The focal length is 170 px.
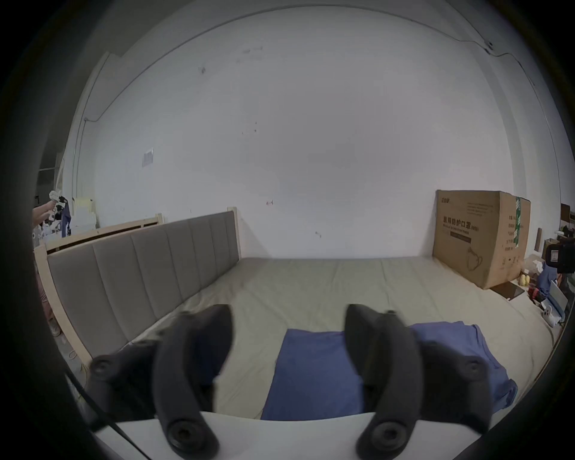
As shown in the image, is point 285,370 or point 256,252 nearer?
point 285,370

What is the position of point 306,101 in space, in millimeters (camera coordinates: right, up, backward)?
(135, 920, -982)

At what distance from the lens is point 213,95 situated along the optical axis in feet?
3.550

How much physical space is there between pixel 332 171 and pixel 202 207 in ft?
3.404

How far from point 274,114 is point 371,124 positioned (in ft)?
2.264

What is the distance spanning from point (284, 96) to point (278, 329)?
140.4 centimetres

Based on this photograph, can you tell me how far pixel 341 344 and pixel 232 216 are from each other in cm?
101.8

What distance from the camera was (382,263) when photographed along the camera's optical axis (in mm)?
956

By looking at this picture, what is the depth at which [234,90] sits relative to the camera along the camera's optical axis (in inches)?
41.16

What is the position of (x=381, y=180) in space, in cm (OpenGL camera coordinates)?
(62.9, 33.7, -100.6)

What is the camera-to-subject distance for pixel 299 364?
1.151ft

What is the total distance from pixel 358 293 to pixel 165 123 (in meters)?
2.149

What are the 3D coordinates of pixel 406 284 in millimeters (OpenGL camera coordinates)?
(583, -266, -674)

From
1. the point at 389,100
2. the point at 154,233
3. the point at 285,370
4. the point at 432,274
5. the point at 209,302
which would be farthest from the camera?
the point at 389,100

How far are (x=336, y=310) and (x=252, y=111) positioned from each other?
1.366 metres

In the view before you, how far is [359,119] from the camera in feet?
3.094

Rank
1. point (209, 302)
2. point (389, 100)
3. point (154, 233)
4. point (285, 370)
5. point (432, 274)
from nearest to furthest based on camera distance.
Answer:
point (285, 370) → point (154, 233) → point (209, 302) → point (432, 274) → point (389, 100)

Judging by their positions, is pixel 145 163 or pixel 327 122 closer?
pixel 327 122

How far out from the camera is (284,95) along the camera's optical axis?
0.997 metres

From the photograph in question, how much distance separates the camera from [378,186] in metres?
1.016

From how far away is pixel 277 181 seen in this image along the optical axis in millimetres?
1135

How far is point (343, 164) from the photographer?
1.034 m
